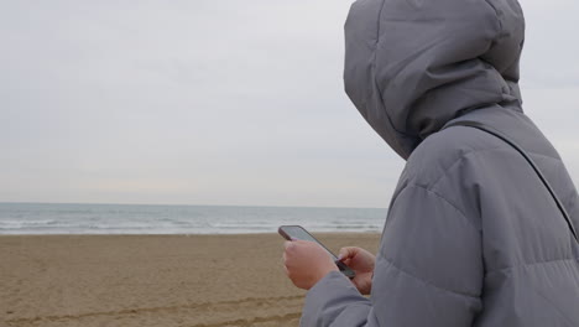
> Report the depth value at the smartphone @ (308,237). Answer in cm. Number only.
138.4
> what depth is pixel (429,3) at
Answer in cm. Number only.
98.7
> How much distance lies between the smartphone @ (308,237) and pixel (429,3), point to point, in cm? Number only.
51.1
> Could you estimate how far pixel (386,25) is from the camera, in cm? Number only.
100.6
